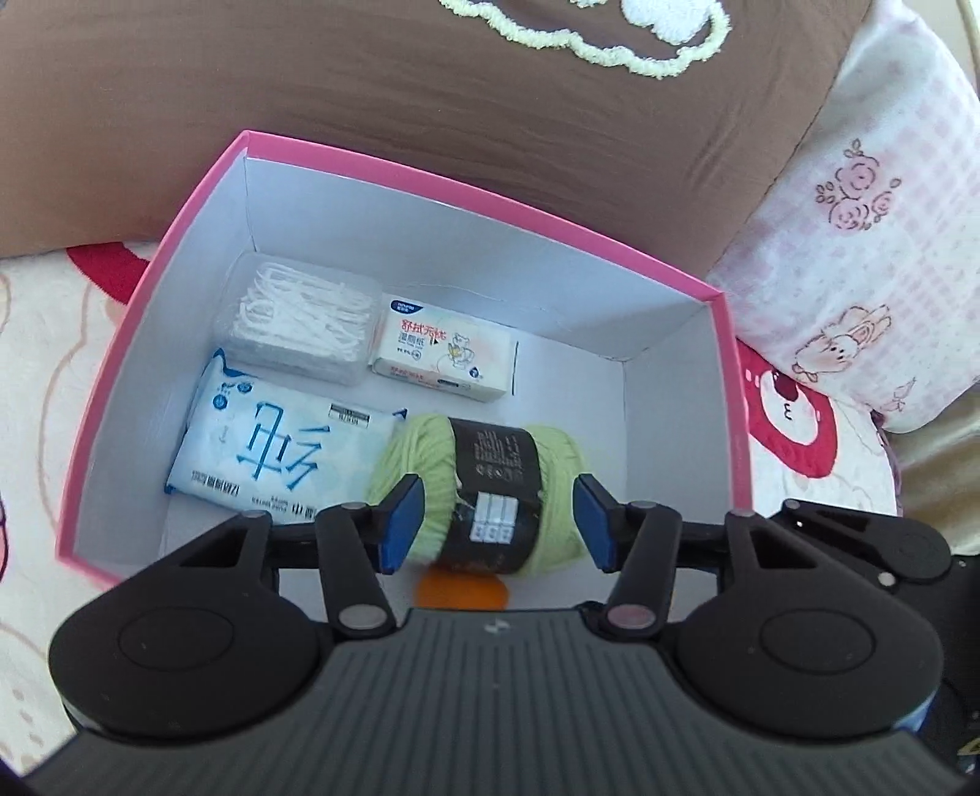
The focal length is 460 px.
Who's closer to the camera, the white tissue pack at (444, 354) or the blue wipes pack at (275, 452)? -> The blue wipes pack
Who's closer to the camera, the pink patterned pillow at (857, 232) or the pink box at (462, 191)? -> The pink box
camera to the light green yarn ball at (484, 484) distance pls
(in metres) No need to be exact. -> 0.19m
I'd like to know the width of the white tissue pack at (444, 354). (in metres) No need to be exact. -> 0.05m
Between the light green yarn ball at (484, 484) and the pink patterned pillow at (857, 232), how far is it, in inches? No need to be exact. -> 14in
